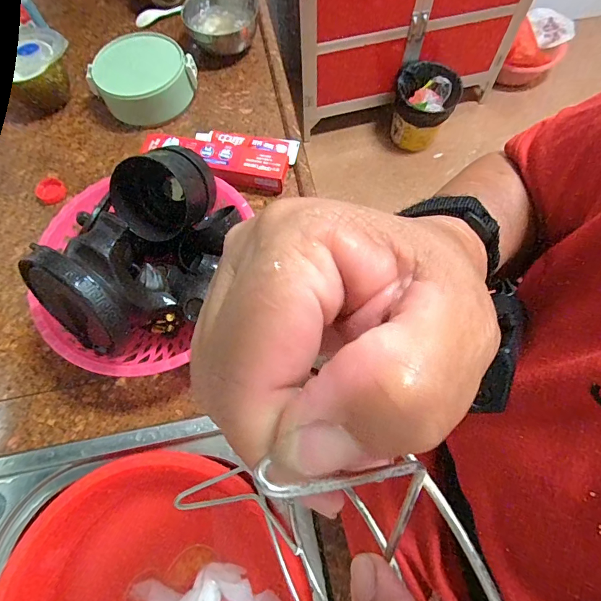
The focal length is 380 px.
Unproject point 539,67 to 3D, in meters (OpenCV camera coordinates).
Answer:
(0.913, -0.892, 1.448)

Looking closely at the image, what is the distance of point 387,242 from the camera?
0.089 metres

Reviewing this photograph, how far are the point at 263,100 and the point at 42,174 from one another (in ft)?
1.206

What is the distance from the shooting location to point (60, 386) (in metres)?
0.464

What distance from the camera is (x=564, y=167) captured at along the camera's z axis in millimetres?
200

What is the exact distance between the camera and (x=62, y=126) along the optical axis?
0.629m

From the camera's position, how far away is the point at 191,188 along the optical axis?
1.434 ft

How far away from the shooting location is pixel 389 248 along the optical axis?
0.089 meters

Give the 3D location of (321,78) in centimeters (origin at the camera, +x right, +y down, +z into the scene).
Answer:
(7.2, -77.3, 131.7)

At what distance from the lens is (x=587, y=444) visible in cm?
14.9

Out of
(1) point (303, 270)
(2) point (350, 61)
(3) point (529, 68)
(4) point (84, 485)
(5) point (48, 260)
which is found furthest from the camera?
(3) point (529, 68)

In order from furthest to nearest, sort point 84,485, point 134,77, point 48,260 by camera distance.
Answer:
point 134,77 > point 84,485 > point 48,260

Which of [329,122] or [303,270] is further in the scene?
[329,122]

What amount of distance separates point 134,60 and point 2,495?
0.623 metres

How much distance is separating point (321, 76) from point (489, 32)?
0.575 m

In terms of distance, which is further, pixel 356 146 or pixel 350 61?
pixel 356 146

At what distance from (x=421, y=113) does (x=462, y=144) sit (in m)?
0.281

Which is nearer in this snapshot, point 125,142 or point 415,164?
point 125,142

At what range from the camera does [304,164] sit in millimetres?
577

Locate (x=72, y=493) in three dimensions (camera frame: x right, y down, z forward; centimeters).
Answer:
(-26.4, 22.4, 43.9)

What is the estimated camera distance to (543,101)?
1.530m

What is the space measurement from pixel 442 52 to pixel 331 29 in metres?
0.399

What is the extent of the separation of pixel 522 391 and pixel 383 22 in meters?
1.384
